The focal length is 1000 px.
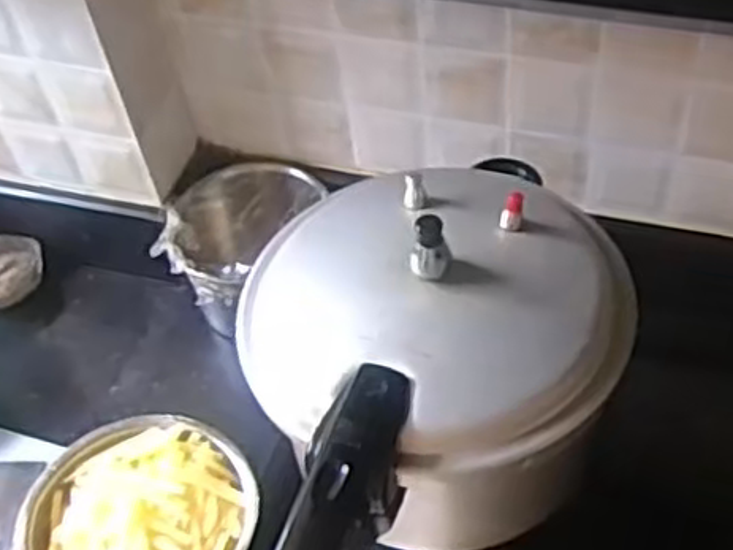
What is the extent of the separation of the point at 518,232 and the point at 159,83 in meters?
0.426

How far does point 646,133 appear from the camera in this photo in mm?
847

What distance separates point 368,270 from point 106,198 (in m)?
0.468

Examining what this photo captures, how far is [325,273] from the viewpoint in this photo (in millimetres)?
687

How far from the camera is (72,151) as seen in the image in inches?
39.33

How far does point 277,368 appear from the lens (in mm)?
656

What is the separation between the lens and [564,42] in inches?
31.71

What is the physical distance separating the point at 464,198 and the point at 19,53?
1.470ft

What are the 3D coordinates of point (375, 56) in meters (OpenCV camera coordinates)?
(0.010, -0.186, 0.907)

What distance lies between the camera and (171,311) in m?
1.034

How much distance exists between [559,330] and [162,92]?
496mm

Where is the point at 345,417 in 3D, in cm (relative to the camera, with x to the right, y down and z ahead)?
(-1.2, 8.9, 60.7)

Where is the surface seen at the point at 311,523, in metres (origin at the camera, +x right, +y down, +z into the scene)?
(-0.032, 0.148, 0.575)

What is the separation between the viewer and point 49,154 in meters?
1.025

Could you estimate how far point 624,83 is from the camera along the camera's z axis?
32.13 inches

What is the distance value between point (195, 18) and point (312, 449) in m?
0.469

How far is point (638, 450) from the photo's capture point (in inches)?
30.69
